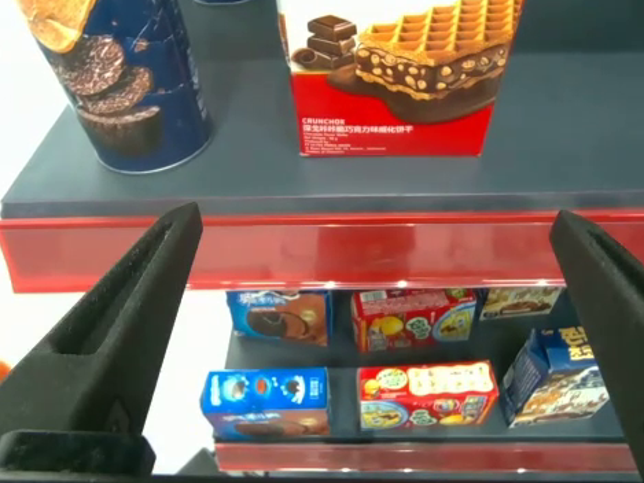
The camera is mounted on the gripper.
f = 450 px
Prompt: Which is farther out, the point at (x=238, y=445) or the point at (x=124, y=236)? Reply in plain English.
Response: Of the pair the point at (x=238, y=445) and the point at (x=124, y=236), the one farther out is the point at (x=238, y=445).

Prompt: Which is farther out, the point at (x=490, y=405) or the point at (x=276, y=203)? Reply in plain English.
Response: Of the pair the point at (x=490, y=405) and the point at (x=276, y=203), the one farther out is the point at (x=490, y=405).

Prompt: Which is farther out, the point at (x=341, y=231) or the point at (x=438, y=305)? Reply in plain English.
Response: Of the pair the point at (x=341, y=231) and the point at (x=438, y=305), the one farther out is the point at (x=438, y=305).

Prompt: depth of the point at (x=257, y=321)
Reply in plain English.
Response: In this image, the depth of the point at (x=257, y=321) is roughly 61.3cm.

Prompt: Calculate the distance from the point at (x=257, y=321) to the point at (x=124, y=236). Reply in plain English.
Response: The real-world distance between the point at (x=257, y=321) and the point at (x=124, y=236) is approximately 41.4cm.

